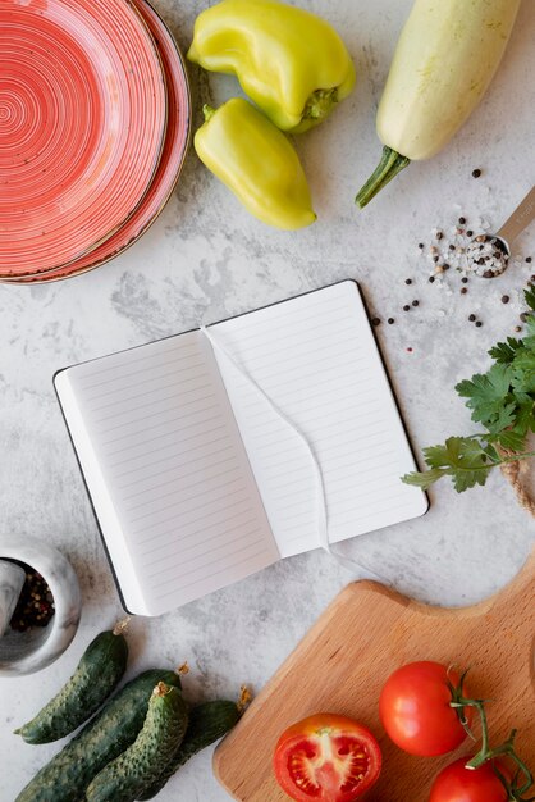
How wide must the gripper open to fit around the whole red tomato at (421, 709), in metres? Use a full sentence. -> From the image, the width of the whole red tomato at (421, 709) is estimated at 0.053 m.
gripper aperture needed for the cucumber at (96, 742), in metres? Use a full sentence. -> From the image, the width of the cucumber at (96, 742) is estimated at 0.026 m.
Would you mind estimating how wide the green bell pepper at (255, 164) is, in metres? Use a full sentence. -> In reality, the green bell pepper at (255, 164) is 0.044 m wide.
Is the open notebook at (234, 445)'s width under 0.3 m? -> yes
